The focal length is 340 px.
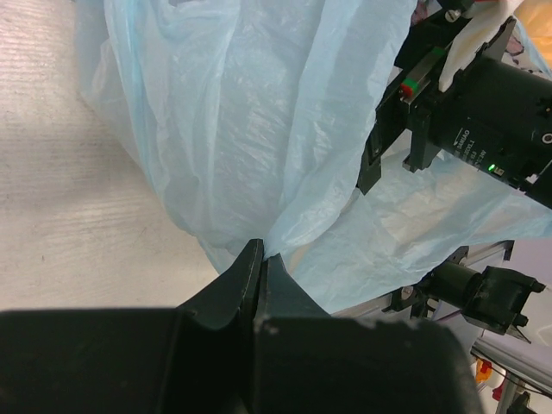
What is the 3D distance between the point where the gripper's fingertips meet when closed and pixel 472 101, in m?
0.140

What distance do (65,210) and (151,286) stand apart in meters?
0.088

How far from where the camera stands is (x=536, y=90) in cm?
17.3

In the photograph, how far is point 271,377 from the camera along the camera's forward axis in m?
0.029

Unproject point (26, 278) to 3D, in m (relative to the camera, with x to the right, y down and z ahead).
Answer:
(-0.161, 0.044, 0.217)

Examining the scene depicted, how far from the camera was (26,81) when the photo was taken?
0.192 metres

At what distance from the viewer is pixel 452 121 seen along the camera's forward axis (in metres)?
0.189

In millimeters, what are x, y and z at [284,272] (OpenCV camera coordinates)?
(3, 19, 107)

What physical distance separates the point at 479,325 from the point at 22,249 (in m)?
0.521

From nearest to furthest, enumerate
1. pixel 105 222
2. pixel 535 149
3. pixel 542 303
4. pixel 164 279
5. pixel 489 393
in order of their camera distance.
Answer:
pixel 535 149 < pixel 105 222 < pixel 164 279 < pixel 542 303 < pixel 489 393

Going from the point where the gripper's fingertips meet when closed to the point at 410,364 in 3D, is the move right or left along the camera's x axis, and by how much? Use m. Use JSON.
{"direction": "right", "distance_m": 0.017}

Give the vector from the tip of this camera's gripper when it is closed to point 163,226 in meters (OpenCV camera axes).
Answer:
(-0.081, -0.005, 0.114)

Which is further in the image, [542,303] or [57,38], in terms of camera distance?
[542,303]

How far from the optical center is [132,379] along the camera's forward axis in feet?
0.095

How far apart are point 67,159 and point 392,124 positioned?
7.88 inches

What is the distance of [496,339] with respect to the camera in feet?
2.434

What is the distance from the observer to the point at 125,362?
3.0cm

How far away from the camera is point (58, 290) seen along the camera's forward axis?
0.756 ft

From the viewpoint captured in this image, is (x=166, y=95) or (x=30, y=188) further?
(x=30, y=188)

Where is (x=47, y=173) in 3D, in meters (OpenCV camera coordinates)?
(-0.142, -0.023, 0.209)

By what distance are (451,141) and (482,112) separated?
22 millimetres

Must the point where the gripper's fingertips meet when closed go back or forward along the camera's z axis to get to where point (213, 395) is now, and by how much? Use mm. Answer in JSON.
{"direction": "back", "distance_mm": 94}

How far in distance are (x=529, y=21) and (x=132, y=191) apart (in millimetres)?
533

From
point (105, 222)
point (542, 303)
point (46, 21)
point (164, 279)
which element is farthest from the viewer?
point (542, 303)

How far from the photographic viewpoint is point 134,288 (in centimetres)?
26.3

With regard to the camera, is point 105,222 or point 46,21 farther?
point 105,222

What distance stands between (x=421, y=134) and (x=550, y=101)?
0.061m
